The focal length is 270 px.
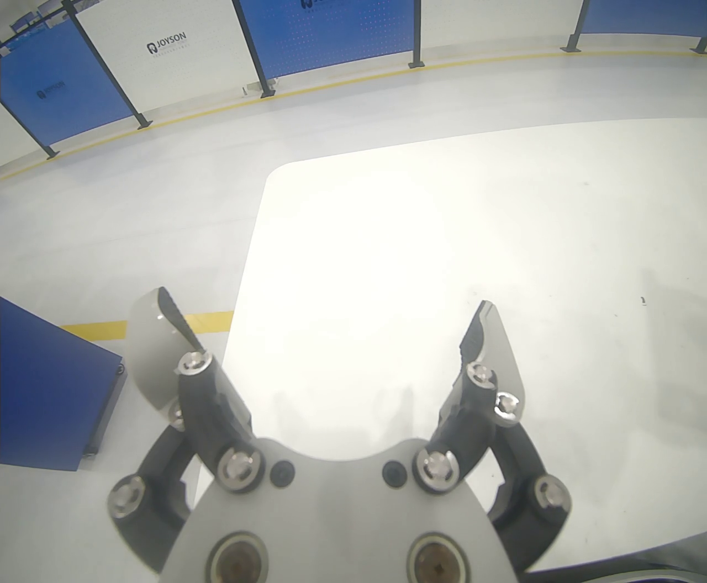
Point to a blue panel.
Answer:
[43, 398]

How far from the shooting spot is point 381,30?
2193 mm

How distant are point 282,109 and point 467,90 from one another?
159.6cm

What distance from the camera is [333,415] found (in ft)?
0.849

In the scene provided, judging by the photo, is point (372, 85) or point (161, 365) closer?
point (161, 365)

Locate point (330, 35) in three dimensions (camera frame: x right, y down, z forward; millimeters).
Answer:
(-115, -2289, 2241)

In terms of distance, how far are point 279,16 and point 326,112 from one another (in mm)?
947

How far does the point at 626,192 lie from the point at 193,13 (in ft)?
11.040

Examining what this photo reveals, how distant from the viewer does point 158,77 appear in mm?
2530

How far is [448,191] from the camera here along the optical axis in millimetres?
416

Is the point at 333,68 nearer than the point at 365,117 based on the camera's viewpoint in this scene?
No

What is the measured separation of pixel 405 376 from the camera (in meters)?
0.268

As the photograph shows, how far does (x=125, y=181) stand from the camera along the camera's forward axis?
86.97 inches

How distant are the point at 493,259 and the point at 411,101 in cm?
230.1

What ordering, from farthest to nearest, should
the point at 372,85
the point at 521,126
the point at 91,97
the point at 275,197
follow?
the point at 91,97 > the point at 372,85 > the point at 521,126 > the point at 275,197

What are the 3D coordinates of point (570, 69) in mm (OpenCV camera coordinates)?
(1920, -1876, 2009)

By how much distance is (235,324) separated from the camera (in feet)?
1.115

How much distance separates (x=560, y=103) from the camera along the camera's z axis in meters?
1.738
